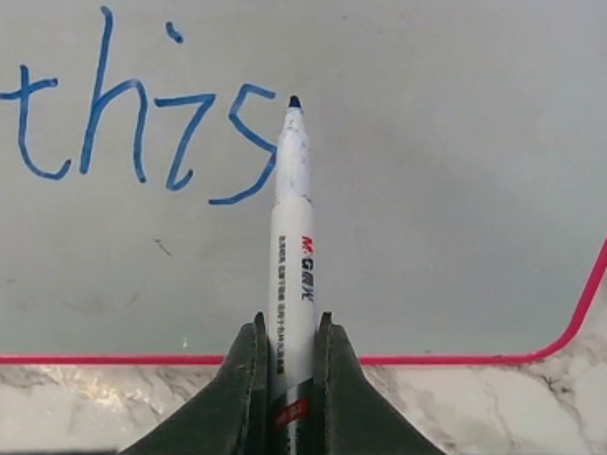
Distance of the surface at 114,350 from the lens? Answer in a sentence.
In this image, the depth of the surface at 114,350 is roughly 28.5 centimetres.

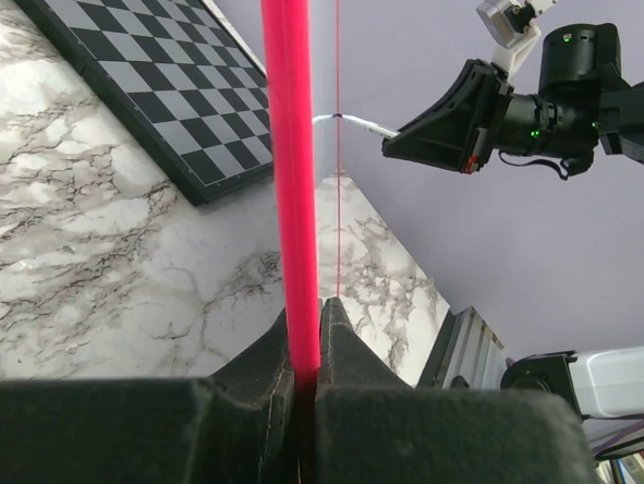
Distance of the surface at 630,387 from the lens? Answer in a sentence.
In this image, the depth of the surface at 630,387 is roughly 35.4 centimetres.

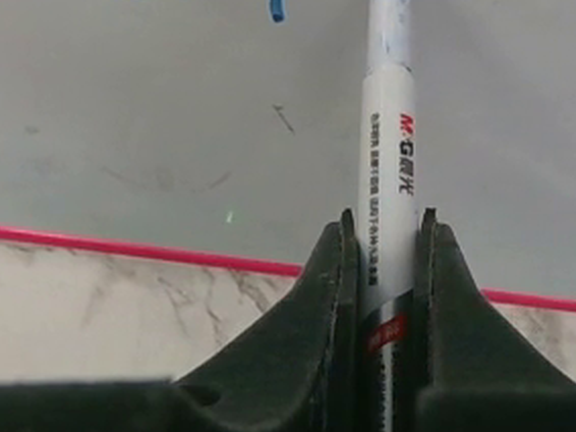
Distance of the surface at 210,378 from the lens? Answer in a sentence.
In this image, the depth of the surface at 210,378 is roughly 8.0 centimetres.

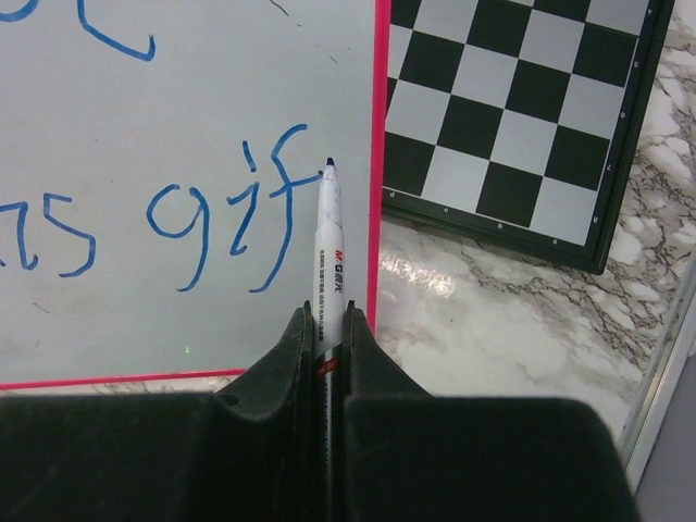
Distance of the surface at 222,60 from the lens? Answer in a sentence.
In this image, the depth of the surface at 222,60 is roughly 15.8 centimetres.

